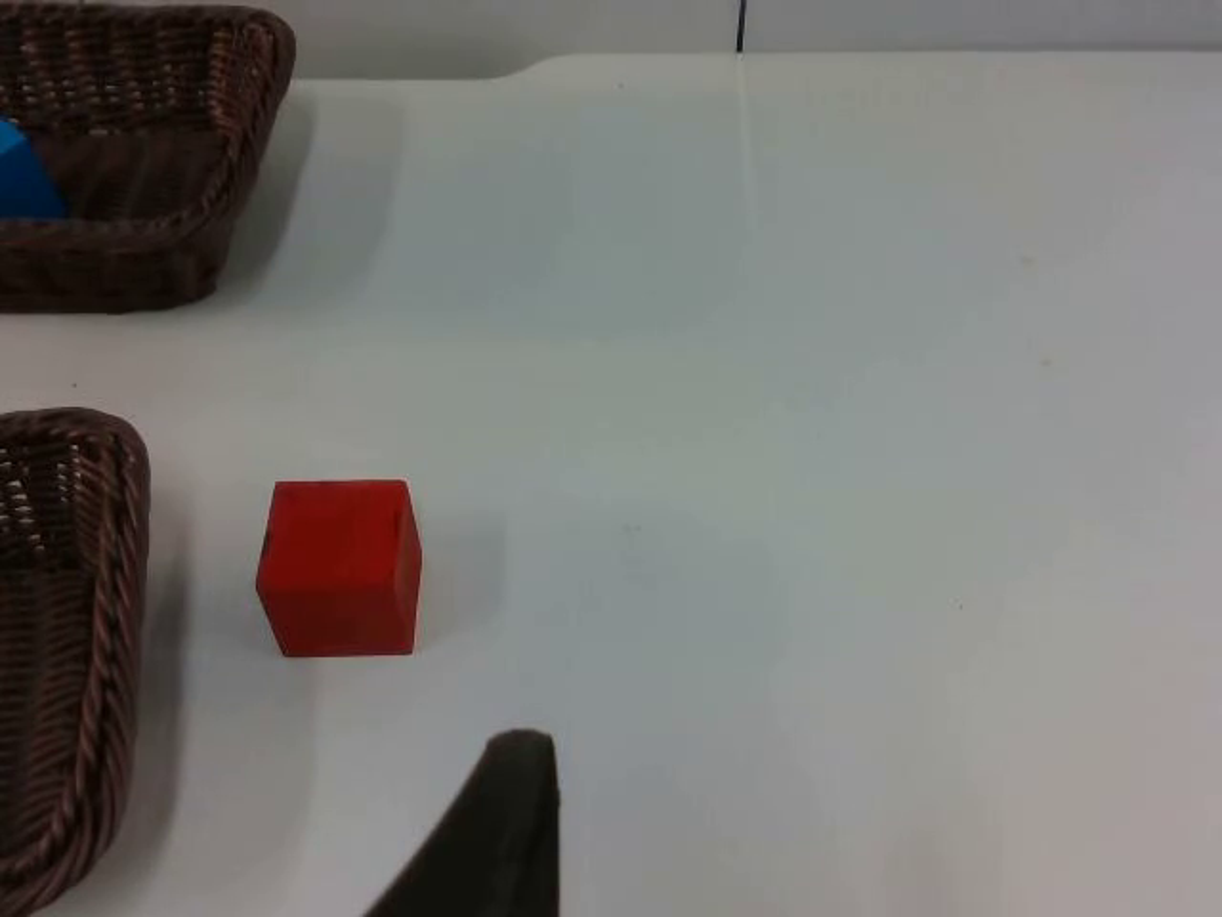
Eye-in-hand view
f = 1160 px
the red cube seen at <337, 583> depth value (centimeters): 40.2
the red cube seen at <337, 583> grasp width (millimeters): 60
